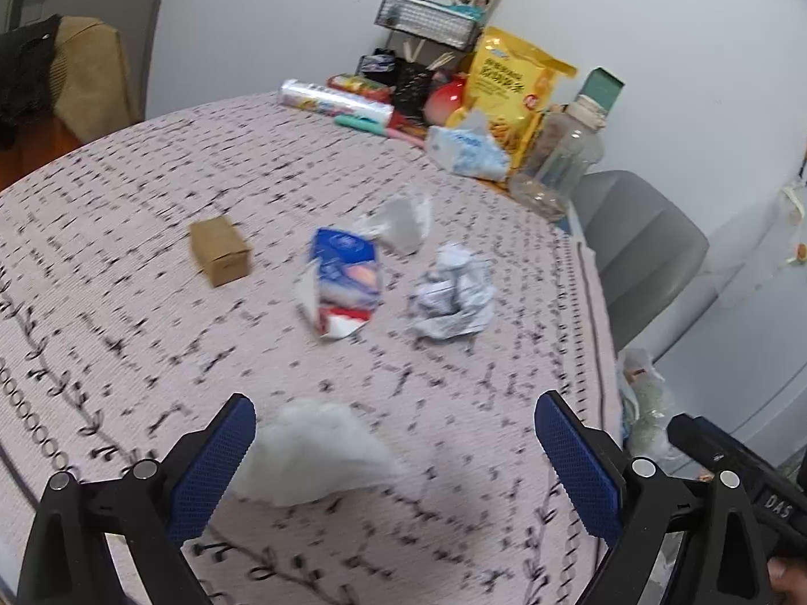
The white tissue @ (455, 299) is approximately 2 in in width.
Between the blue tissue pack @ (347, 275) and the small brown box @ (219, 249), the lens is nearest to the small brown box.
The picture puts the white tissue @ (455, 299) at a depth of 10 in.
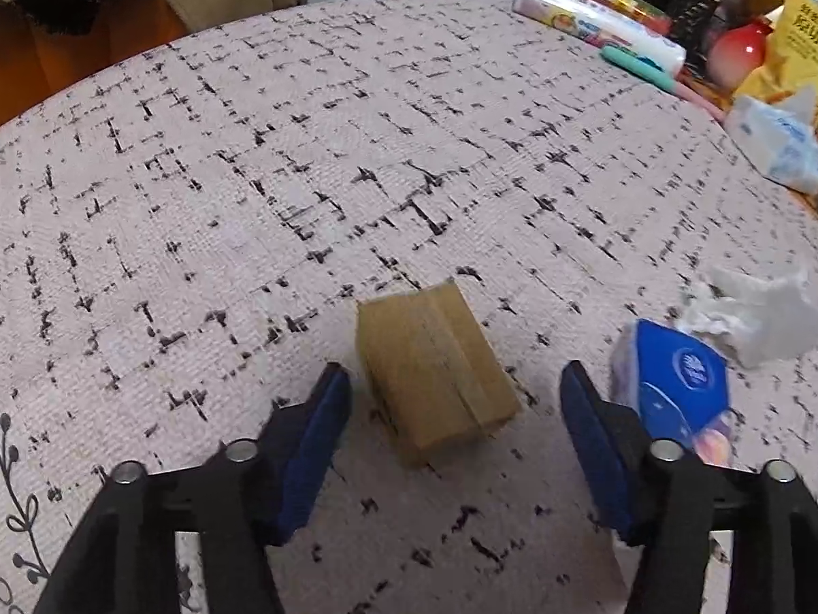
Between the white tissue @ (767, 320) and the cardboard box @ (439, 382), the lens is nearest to the cardboard box.
